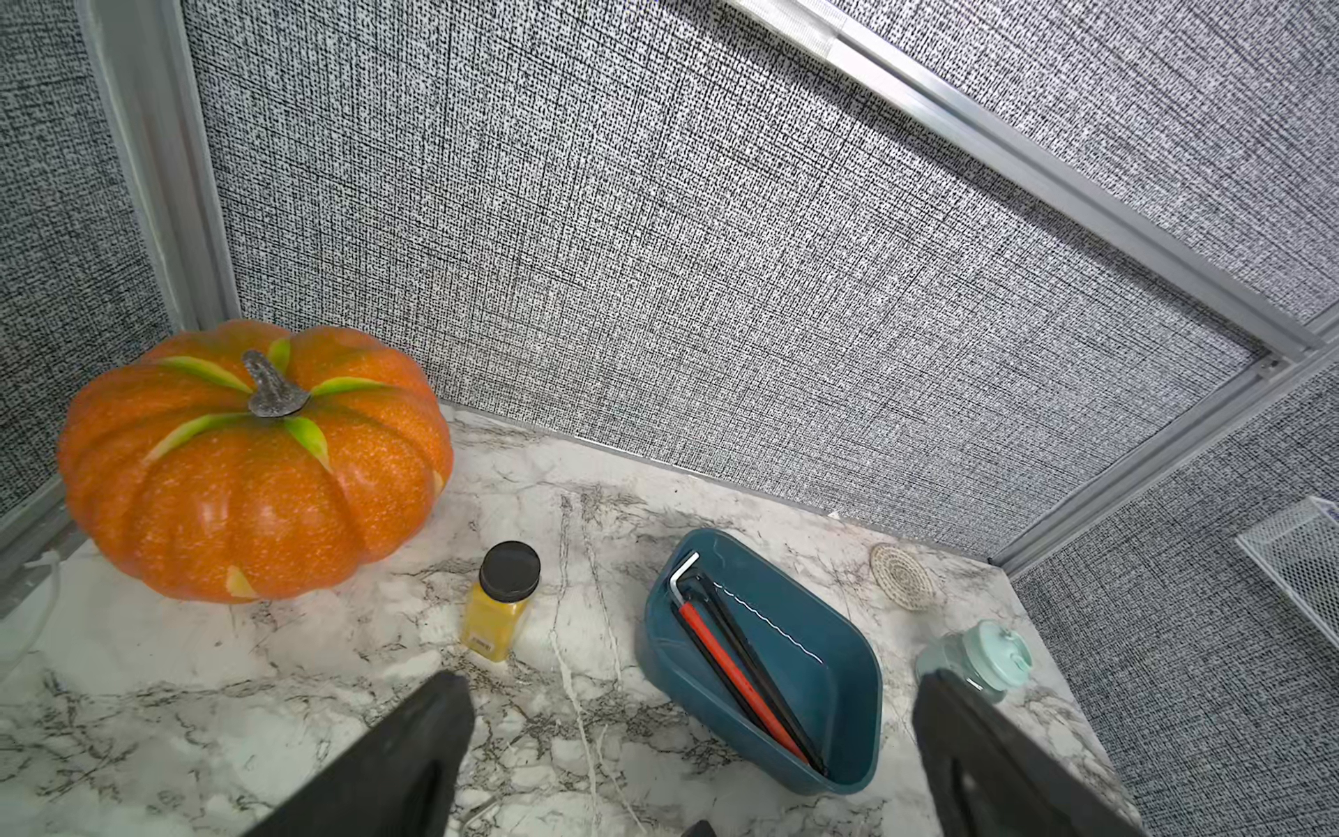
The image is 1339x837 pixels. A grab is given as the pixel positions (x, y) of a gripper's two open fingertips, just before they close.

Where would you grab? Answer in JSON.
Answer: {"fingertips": [[458, 577], [546, 597]]}

